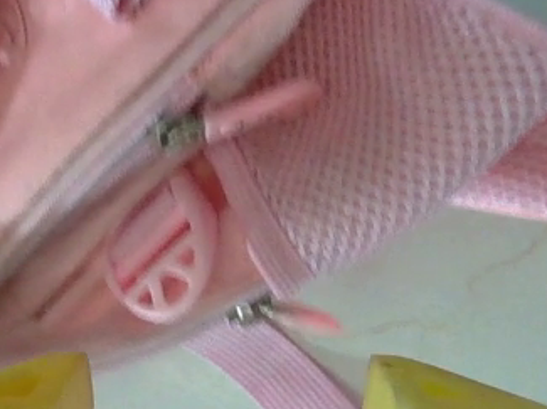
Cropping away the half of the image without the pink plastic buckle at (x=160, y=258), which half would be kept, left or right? left
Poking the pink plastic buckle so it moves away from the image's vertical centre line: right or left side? right
